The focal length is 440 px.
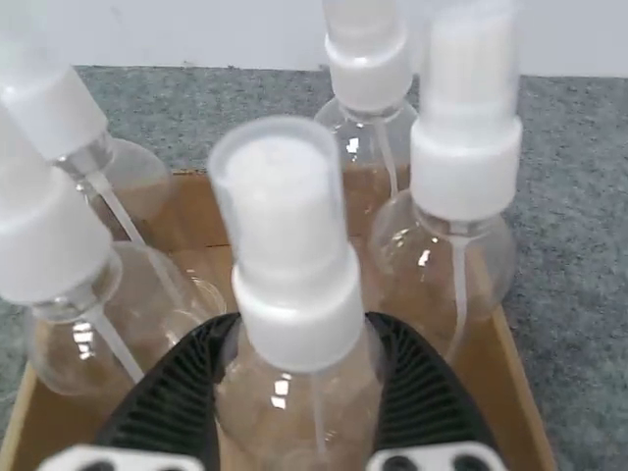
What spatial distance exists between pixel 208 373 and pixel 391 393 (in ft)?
0.135

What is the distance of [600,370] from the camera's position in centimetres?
18.6

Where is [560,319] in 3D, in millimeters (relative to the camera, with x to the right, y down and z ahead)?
(106, 37, 199)

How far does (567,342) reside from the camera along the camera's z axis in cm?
19.3

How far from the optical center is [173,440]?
3.26 inches

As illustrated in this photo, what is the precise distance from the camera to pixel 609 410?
177 mm

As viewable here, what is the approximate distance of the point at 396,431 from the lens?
0.086 m

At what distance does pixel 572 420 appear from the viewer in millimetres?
176

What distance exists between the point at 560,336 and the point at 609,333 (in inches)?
0.85

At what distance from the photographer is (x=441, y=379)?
0.096m

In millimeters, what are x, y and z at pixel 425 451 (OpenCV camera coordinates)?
(18, 37, 77)

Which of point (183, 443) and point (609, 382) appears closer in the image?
point (183, 443)

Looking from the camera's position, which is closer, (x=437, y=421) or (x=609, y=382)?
(x=437, y=421)

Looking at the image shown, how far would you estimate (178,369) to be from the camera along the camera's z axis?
0.324 ft

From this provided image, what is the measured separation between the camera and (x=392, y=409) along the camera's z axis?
0.301ft

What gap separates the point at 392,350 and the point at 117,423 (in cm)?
6.1

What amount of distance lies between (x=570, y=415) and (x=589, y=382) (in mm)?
17

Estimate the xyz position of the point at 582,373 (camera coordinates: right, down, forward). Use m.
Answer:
(0.108, 0.057, 0.186)
